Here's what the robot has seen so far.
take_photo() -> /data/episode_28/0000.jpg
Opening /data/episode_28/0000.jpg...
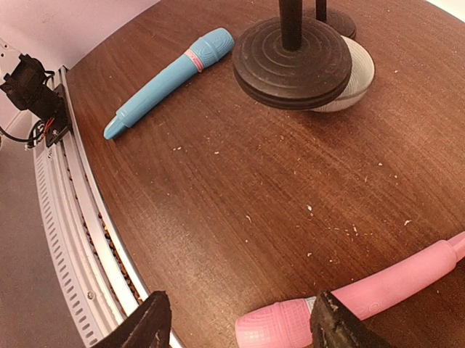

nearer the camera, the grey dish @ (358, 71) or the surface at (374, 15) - The grey dish @ (358, 71).
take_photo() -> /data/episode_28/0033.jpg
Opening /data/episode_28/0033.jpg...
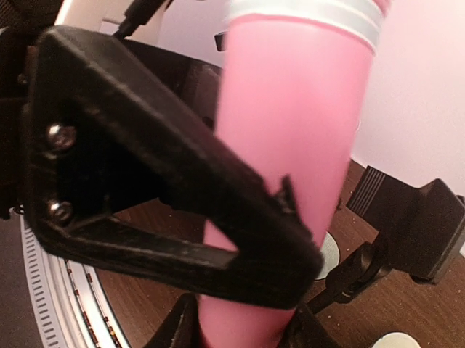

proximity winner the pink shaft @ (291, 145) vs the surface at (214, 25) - The pink shaft @ (291, 145).
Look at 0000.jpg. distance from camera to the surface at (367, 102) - 26.0 centimeters.
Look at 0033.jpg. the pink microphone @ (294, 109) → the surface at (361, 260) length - 9.3 centimeters.
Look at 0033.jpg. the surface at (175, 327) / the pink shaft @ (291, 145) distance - 6.6 centimeters.
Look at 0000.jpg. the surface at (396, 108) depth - 24.7 centimeters.
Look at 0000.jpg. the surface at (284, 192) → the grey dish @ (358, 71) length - 14.9 centimeters.
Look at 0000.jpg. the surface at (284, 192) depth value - 24.2 centimeters.
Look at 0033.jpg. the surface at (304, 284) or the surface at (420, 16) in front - The surface at (304, 284).
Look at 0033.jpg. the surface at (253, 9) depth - 4.1 centimeters.
